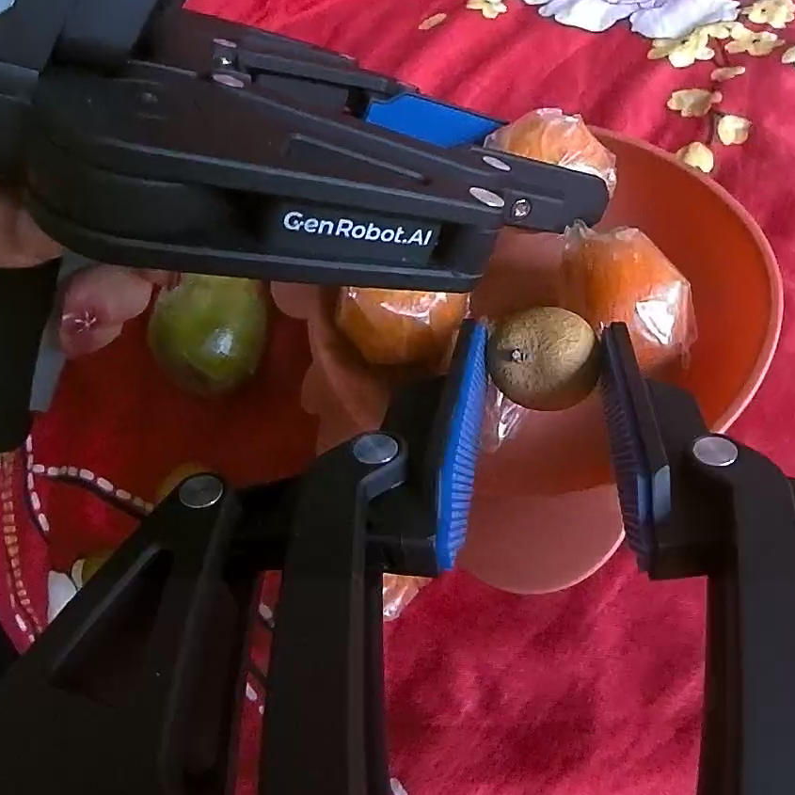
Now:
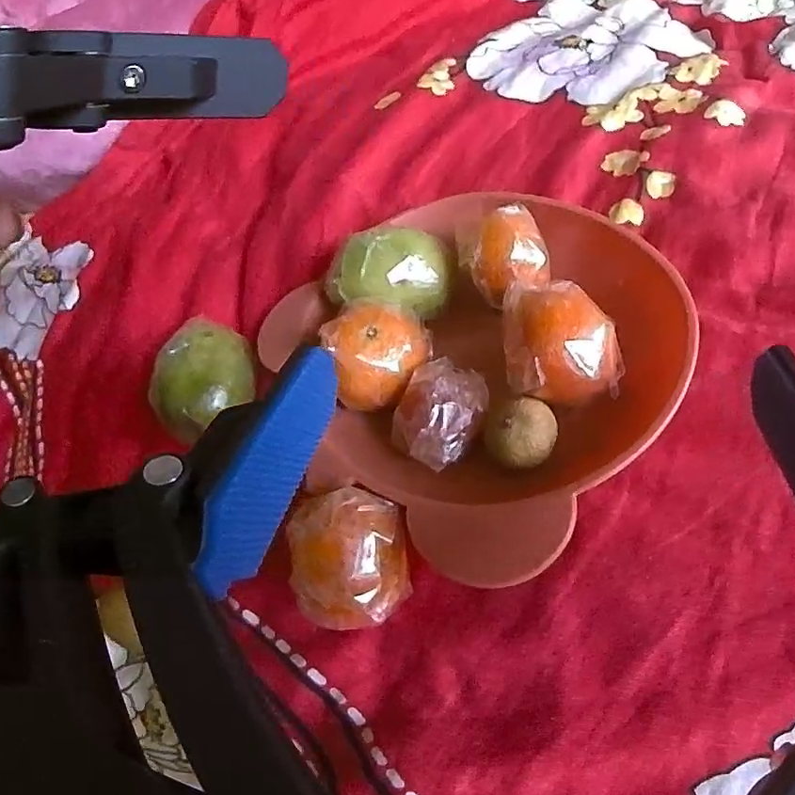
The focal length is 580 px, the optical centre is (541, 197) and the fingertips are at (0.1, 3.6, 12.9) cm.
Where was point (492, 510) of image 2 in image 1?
[532, 502]
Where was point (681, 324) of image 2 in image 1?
[762, 287]
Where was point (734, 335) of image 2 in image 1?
out of view
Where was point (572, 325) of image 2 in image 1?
[643, 283]
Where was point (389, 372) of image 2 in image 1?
[419, 324]
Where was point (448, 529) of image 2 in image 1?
[480, 521]
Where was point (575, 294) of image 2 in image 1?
[643, 245]
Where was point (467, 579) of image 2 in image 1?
[498, 581]
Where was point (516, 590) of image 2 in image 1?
[553, 596]
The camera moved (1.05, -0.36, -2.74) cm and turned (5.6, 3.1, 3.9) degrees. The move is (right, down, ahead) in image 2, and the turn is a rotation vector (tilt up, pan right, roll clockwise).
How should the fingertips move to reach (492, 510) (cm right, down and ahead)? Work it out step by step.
In image 1: (532, 502)
Lens distortion: too large to triangulate
Depth by eye ≈ 14.1 cm
Right of the camera ≈ -1.3 cm
Down from the camera ≈ 8.5 cm
Offset = (right, down, depth) - fingertips = (-1.3, 8.5, 14.1) - (0.1, 3.6, 12.9) = (-1.4, 4.9, 1.2) cm
Between the fingers? no
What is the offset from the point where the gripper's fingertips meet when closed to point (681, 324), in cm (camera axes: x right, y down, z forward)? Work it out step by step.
In image 1: (762, 287)
Lens distortion: too large to triangulate
Depth by eye ≈ 18.0 cm
Right of the camera ≈ 4.5 cm
Down from the camera ≈ 4.1 cm
Offset = (right, down, depth) - fingertips = (4.5, 4.1, 18.0) - (0.1, 3.6, 12.9) = (4.4, 0.5, 5.1) cm
Between the fingers? no
